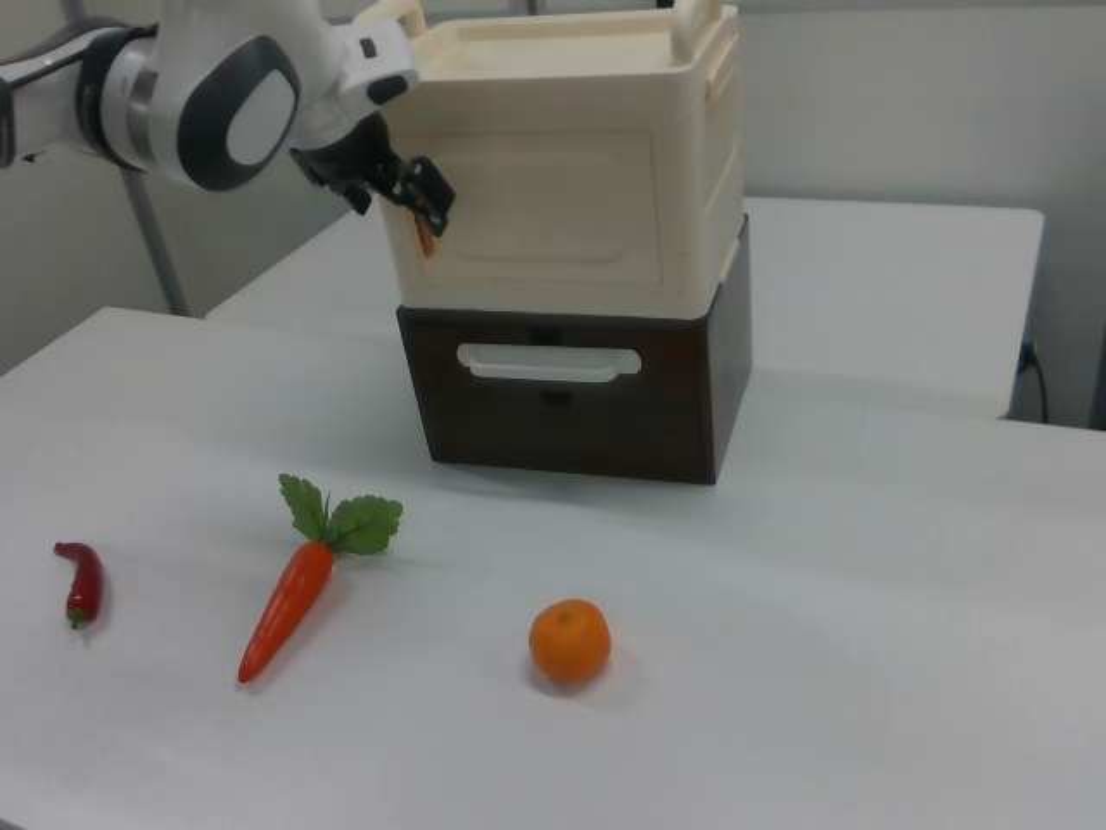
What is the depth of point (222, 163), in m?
0.733
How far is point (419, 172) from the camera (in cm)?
90.7
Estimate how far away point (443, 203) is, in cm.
94.7
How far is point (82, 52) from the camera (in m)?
0.746
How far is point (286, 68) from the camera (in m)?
0.753
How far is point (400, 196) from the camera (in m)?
0.944
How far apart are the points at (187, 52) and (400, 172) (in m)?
0.238
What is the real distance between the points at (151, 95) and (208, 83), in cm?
4.1
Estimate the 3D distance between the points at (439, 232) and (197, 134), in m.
0.315
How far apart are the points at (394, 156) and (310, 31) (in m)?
0.162
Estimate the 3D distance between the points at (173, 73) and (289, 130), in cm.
13.1
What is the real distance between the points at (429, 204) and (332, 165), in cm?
9.4
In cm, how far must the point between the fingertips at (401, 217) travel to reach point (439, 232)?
5.0
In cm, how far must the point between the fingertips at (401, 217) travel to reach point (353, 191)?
5.2
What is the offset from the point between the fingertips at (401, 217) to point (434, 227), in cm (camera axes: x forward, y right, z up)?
-3.4, 3.6, -1.6
